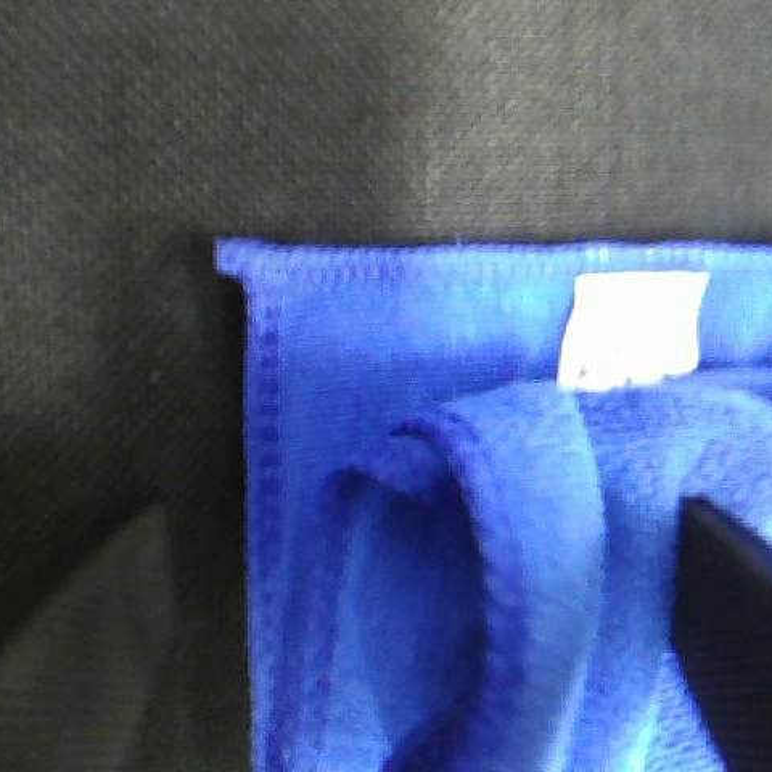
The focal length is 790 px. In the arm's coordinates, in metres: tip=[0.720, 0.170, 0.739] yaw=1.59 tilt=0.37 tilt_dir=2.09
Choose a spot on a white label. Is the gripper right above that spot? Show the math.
White label: pixel (631, 327)
Where the gripper would land: (414, 559)
Error right in the picture ≈ 0.043 m
Error up in the picture ≈ 0.032 m
Picture right, in the arm's axes = (cos(yaw), sin(yaw)) = (cos(1.59), sin(1.59)) = (-0.019, 1.000)
Picture up, in the arm's axes = (-sin(yaw), cos(yaw)) = (-1.000, -0.019)
Move = error right × picture right + error up × picture up = 0.043 × (-0.019, 1.000) + 0.032 × (-1.000, -0.019) = (-0.033, 0.042) m
Target = tip + move = (0.720, 0.170) + (-0.033, 0.042) = (0.687, 0.212) m
Length of the move = √((-0.033)² + 0.042²) = 0.053 m
Lined up (within 0.02 m)? 0.053 ≥ 0.02, so no
